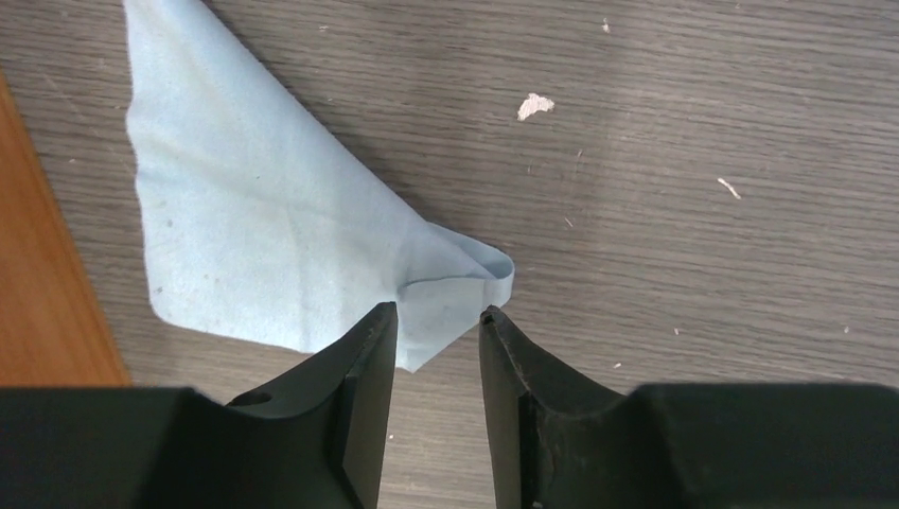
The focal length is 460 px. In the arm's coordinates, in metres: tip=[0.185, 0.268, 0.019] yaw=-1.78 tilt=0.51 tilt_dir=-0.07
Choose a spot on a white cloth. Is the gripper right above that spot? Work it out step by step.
White cloth: at (285, 243)
Where the gripper would land: (436, 307)
Offset right in the image ~ -0.050 m
Offset up in the image ~ 0.021 m
Image right, in the arm's axes = (cos(yaw), sin(yaw)) = (cos(-1.78), sin(-1.78)) = (-0.208, -0.978)
Image up, in the arm's axes = (-sin(yaw), cos(yaw)) = (0.978, -0.208)
Move = offset right * image right + offset up * image up = -0.050 * (-0.208, -0.978) + 0.021 * (0.978, -0.208) = (0.031, 0.045) m
New position = tip + move = (0.185, 0.268) + (0.031, 0.045) = (0.216, 0.313) m
Distance to move = sqrt(0.031**2 + 0.045**2) = 0.055 m
Lined up (within 0.02 m)? 0.055 >= 0.02, so no
